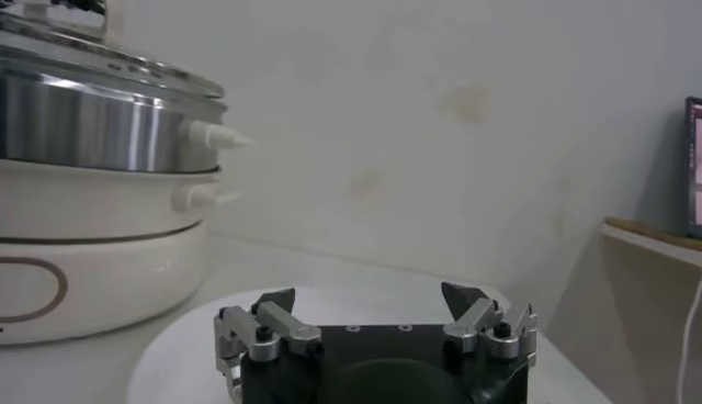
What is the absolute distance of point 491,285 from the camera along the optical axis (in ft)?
2.217

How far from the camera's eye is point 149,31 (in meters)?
0.629

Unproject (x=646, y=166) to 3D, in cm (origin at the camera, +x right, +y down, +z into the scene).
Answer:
(52.8, -7.7, 64.4)

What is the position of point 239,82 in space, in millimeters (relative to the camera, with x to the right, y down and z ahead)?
(-204, -226, 645)

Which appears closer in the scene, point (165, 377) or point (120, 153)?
point (165, 377)

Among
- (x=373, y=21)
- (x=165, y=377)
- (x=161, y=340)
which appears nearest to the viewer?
(x=165, y=377)

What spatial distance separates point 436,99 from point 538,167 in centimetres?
22.0

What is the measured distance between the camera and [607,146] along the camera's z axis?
0.639 meters

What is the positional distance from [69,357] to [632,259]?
0.838 metres

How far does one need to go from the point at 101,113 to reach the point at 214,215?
419 mm

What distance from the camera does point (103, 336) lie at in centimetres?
31.5

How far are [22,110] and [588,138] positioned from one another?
756 millimetres

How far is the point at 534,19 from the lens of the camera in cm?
60.9

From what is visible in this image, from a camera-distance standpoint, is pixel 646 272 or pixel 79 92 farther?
pixel 646 272

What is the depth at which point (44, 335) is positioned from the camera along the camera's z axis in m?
0.279

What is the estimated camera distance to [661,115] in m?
0.633

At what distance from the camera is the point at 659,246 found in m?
0.522

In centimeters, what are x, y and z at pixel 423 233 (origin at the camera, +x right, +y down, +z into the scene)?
(12.9, 4.4, 66.5)

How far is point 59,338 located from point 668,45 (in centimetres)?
92.8

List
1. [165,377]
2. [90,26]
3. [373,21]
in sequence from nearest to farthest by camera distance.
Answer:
[165,377], [90,26], [373,21]

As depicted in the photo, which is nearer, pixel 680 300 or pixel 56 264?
pixel 56 264

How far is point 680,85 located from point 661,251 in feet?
1.062

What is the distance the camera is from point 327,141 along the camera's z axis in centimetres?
64.7
